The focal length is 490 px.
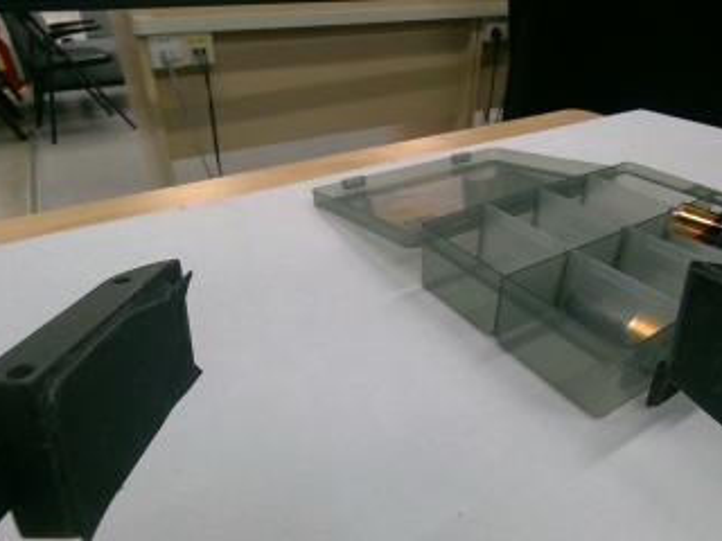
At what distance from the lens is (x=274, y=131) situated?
5.176 feet

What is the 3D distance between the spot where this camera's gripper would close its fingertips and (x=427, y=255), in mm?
170

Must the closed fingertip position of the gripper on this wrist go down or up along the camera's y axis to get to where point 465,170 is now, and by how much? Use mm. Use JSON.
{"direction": "up", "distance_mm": 95}

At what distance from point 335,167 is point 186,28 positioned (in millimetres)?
1115

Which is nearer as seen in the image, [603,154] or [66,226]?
[66,226]

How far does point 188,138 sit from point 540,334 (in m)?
1.469

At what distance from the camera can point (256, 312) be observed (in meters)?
0.276

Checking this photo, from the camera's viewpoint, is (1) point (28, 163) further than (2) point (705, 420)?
Yes

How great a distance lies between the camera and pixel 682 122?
1.921 ft

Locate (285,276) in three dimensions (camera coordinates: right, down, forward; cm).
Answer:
(-4.7, 0.3, 30.6)

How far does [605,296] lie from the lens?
0.768 feet

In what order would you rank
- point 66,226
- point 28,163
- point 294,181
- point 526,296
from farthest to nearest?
point 28,163
point 294,181
point 66,226
point 526,296

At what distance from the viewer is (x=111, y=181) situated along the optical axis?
2.252 metres

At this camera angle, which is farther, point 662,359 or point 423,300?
point 423,300

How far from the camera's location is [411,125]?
69.46 inches

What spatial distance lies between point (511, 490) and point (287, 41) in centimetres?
152.1

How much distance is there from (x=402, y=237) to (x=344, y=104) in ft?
4.660

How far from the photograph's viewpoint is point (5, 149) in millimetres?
2654

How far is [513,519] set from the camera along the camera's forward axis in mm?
171

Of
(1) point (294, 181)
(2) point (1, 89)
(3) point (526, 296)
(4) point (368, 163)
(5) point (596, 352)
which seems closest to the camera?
(5) point (596, 352)

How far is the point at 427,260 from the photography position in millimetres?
281

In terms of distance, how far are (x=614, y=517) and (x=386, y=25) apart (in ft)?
5.388

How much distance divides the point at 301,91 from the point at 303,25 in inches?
7.41

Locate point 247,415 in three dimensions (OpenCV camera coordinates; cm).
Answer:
(-4.9, 6.3, 21.3)

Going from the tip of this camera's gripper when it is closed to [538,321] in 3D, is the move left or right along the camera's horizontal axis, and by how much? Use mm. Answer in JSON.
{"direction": "right", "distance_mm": 66}

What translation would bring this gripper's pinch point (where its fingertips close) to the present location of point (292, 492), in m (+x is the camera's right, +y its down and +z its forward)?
(-0.039, 0.080, 0.071)

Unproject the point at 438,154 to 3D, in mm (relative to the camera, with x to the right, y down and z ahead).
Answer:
(80, -119, 501)
